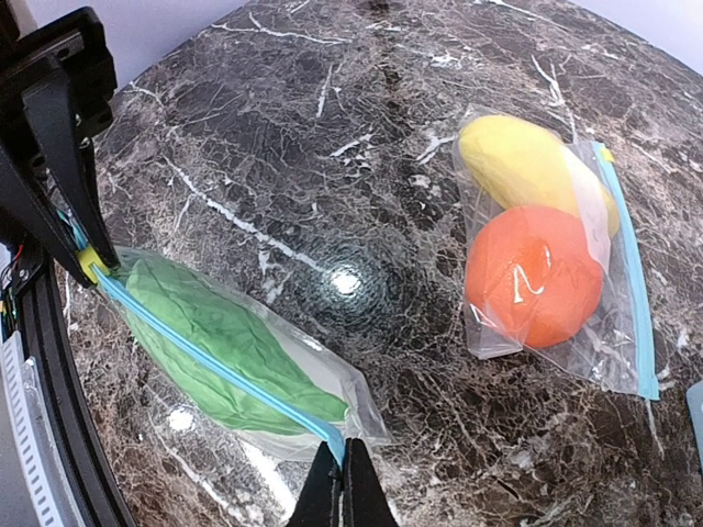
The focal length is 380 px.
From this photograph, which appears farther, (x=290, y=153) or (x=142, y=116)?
(x=142, y=116)

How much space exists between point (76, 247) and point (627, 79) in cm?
45.8

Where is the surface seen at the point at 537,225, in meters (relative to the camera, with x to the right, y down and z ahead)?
(0.093, -0.019, 0.162)

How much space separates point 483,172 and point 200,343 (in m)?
0.188

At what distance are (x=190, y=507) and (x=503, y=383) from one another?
0.717 ft

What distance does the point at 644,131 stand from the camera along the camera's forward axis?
0.802ft

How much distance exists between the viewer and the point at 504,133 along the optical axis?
0.685 feet

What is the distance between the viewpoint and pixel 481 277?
0.167 meters

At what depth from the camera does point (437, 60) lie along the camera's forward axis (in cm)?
33.2

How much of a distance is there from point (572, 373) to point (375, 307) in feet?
0.425

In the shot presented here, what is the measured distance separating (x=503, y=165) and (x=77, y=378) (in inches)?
14.79

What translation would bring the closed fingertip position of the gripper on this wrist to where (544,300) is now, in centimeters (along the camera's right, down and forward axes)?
(9.0, -3.6, 5.8)

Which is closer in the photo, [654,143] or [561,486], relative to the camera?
[561,486]

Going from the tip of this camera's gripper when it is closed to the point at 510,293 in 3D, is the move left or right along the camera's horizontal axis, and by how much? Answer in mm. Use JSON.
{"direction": "right", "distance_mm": 75}

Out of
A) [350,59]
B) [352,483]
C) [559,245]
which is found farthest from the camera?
[350,59]

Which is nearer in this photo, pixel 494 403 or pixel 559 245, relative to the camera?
pixel 559 245

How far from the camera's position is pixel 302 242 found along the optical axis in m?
0.274

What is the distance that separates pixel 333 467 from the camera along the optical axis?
7.7cm

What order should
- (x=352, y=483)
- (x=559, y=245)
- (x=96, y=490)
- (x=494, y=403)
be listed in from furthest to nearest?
1. (x=96, y=490)
2. (x=494, y=403)
3. (x=559, y=245)
4. (x=352, y=483)

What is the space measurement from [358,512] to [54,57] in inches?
6.88

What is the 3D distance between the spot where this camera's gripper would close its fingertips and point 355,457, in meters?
0.015

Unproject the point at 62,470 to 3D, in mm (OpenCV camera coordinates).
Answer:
(-244, 180, 232)

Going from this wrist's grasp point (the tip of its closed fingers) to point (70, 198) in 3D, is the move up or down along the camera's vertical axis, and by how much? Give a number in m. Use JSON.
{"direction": "up", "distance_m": 0.076}

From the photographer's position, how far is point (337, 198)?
283 millimetres

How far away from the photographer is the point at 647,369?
15.0 centimetres

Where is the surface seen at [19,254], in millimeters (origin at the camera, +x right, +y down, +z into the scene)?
(-408, -13, 356)

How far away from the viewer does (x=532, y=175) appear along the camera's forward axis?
194 millimetres
